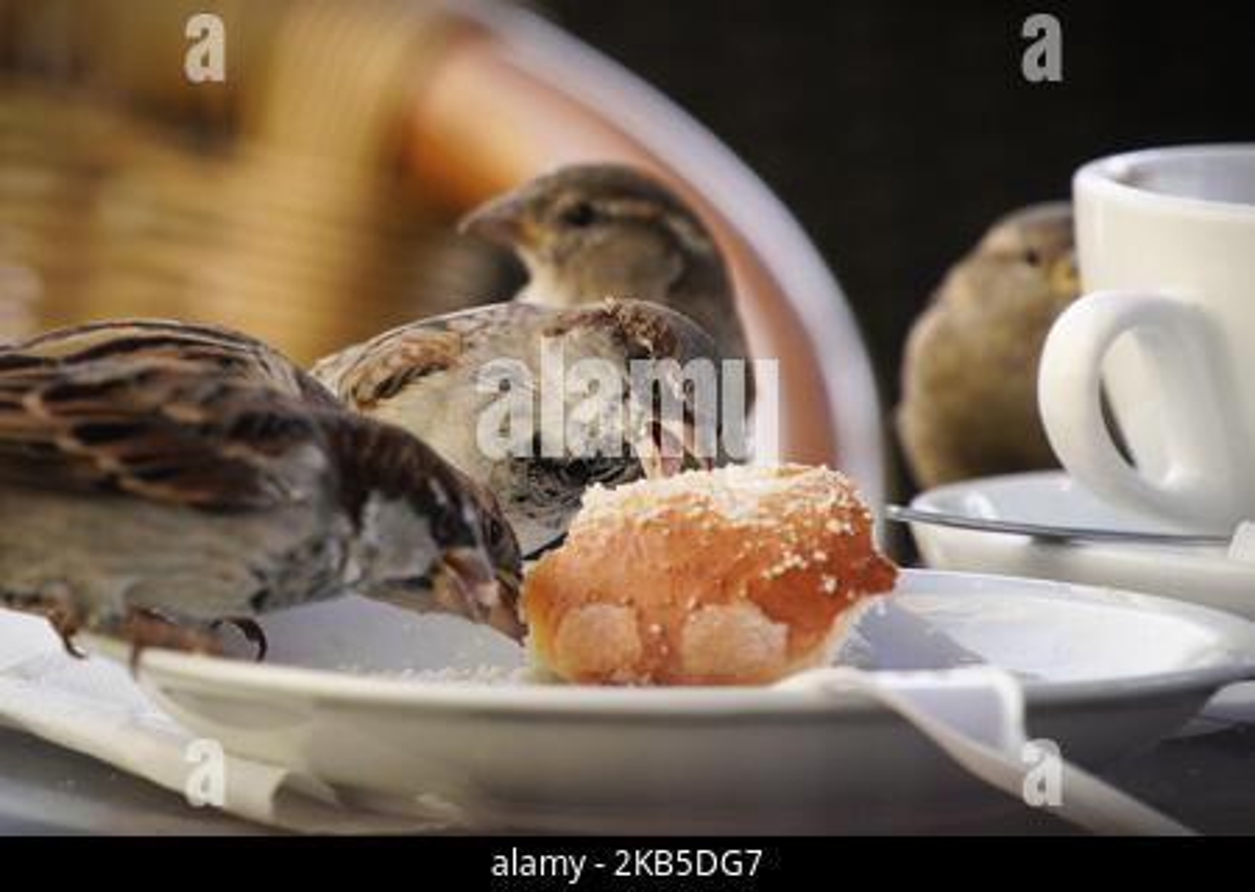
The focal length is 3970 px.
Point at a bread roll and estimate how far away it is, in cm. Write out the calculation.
Position in the image: (704, 578)
Opposite edges: (528, 617), (874, 544)
Size in the image = sqrt((874 - 528)^2 + (617 - 544)^2) = 354 px
Real size ≈ 5.6 cm
Distance from the camera = focal length * real size / size in the image = 3970 * 5.6 / 354 = 62.8 cm
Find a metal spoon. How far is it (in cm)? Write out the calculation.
Position in the image: (1052, 531)
Opposite edges: (885, 514), (1228, 542)
Size in the image = sqrt((1228 - 885)^2 + (542 - 514)^2) = 344 px
Real size ≈ 6.5 cm
Distance from the camera = focal length * real size / size in the image = 3970 * 6.5 / 344 = 75.0 cm
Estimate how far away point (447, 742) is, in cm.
57.5
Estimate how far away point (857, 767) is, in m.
0.576
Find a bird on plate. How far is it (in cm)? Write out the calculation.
Position in the image: (564, 408)
Opposite edges: (313, 369), (726, 413)
Size in the image = sqrt((726 - 313)^2 + (413 - 369)^2) = 415 px
Real size ≈ 7.8 cm
Distance from the camera = focal length * real size / size in the image = 3970 * 7.8 / 415 = 74.6 cm
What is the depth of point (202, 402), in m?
0.609
